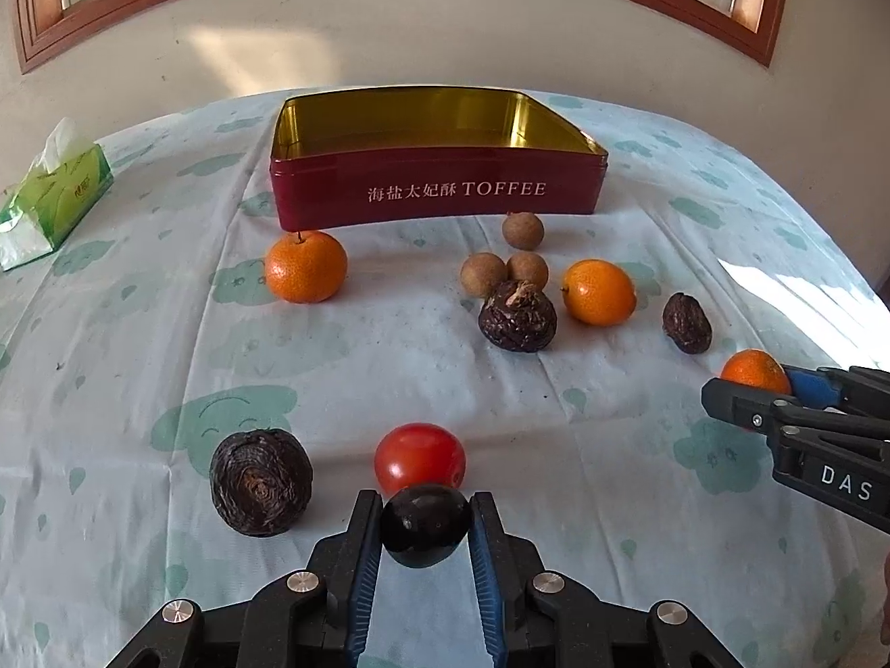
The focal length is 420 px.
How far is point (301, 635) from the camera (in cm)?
6.3
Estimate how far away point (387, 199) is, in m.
0.233
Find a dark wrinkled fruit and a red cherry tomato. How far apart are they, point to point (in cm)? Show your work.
Dark wrinkled fruit: pixel (261, 472), depth ≈ 12.7 cm
Red cherry tomato: pixel (415, 454), depth ≈ 13.2 cm
Difference in the image plane ≈ 5.1 cm
Depth difference = 13.2 - 12.7 = 0.5 cm
Total distance = sqrt(difference in the image plane^2 + depth difference^2) = sqrt(5.1^2 + 0.5^2) = 5.1 cm
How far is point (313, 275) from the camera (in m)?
0.187
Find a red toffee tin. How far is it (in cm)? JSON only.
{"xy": [392, 151], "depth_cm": 20.7}
